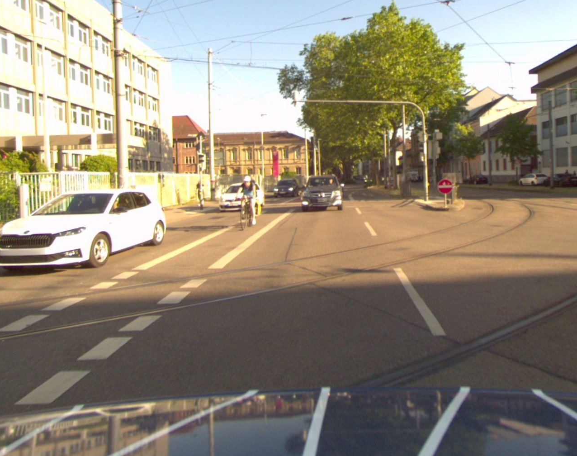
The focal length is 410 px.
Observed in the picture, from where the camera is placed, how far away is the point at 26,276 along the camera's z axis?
8.11 meters

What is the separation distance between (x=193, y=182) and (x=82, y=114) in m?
25.4

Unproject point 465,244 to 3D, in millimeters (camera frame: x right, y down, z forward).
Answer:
(4319, 389, 9672)

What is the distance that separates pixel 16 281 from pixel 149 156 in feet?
189

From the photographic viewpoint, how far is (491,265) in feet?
24.2

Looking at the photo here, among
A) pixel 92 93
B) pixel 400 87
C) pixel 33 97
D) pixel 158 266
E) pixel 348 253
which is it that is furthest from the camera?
pixel 92 93

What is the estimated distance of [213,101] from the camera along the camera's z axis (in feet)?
98.6

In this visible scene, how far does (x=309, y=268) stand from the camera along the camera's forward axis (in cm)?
760

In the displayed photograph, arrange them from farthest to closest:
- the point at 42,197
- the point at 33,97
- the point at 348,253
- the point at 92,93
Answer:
the point at 92,93 → the point at 33,97 → the point at 42,197 → the point at 348,253

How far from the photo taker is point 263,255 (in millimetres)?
9095

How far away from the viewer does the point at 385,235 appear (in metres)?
11.6

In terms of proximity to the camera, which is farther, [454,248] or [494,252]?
[454,248]

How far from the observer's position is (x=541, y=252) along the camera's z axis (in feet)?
27.1

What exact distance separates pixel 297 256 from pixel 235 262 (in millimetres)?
1271

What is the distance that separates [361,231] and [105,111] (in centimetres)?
4678

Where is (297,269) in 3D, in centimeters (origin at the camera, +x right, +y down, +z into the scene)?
(20, 72, 755)

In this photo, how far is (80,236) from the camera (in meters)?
7.54

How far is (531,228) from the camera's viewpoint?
39.5 ft

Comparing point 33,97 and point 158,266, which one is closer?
point 158,266

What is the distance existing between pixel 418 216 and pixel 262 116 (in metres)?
32.2

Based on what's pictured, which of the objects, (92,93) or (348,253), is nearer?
(348,253)

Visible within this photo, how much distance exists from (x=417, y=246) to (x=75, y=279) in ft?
23.3

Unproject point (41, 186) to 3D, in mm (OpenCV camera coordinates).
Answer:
(-8664, -1555, 15458)
